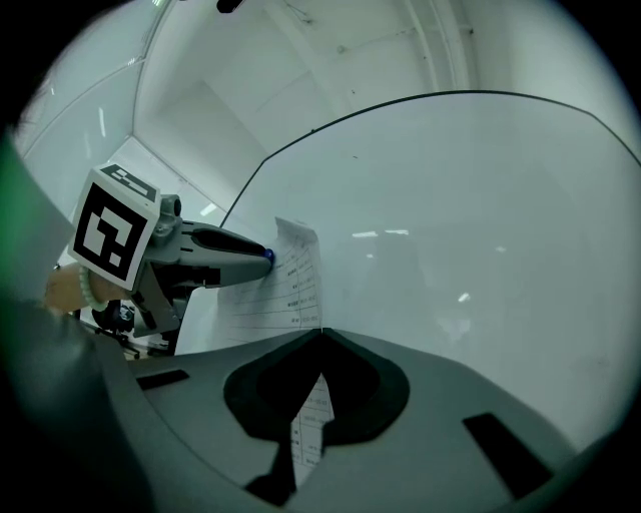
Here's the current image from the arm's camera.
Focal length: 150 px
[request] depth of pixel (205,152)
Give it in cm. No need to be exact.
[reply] 180 cm
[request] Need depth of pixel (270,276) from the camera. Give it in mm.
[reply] 171 mm
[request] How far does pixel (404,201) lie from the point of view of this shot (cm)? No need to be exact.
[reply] 13 cm
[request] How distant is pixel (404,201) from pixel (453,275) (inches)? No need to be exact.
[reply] 3 in
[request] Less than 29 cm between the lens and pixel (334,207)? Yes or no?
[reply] Yes
